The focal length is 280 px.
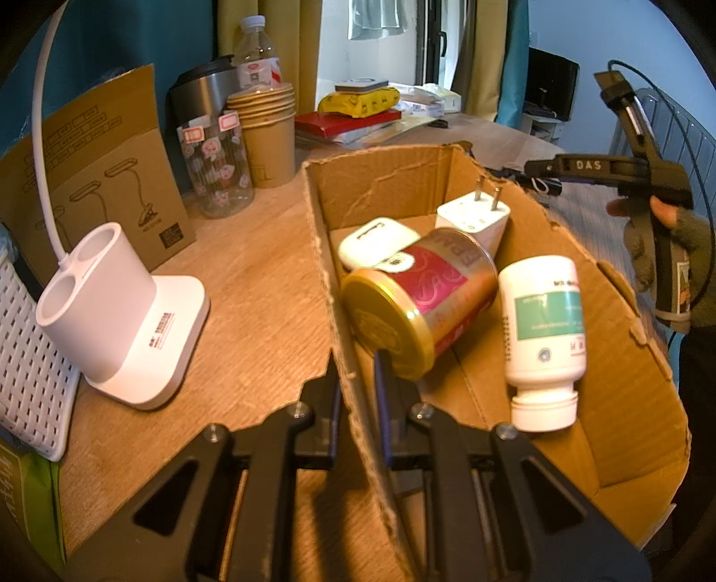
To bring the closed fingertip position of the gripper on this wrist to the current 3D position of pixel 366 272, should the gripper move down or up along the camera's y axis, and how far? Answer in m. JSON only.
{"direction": "up", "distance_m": 0.042}

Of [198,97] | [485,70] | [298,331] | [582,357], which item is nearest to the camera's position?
[582,357]

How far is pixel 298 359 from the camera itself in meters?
0.149

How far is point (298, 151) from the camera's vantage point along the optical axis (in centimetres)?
37.1

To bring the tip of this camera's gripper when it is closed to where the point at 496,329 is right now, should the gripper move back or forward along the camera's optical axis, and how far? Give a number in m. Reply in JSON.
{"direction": "forward", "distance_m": 0.023}

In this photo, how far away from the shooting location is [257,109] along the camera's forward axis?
216 millimetres

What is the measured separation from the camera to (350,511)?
3.67 inches

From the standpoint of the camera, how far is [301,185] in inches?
11.56

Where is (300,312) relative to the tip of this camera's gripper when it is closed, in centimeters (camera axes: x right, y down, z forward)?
(-3.5, -2.0, 4.1)

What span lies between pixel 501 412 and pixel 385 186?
17.8cm

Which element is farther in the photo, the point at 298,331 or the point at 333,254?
the point at 333,254

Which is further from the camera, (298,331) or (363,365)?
(298,331)

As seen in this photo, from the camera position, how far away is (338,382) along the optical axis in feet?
0.309

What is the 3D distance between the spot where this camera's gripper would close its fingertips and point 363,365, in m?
0.009

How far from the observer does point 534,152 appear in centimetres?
39.4

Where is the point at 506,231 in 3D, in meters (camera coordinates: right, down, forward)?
(0.098, -0.038, 0.157)

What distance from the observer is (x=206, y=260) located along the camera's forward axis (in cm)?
21.0

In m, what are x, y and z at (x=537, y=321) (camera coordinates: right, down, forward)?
(0.076, 0.014, 0.096)

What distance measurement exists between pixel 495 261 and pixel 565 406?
4.47 inches

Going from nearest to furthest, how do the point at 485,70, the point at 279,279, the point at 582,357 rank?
1. the point at 582,357
2. the point at 279,279
3. the point at 485,70

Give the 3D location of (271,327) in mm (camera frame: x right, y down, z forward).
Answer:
(-52, 24, 164)

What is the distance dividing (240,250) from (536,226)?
0.717ft

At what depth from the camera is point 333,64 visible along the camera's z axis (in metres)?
1.836

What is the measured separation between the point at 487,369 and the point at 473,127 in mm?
536

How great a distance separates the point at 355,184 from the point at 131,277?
0.584 feet

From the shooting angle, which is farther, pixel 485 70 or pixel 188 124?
pixel 485 70

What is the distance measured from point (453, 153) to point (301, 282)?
15.7 cm
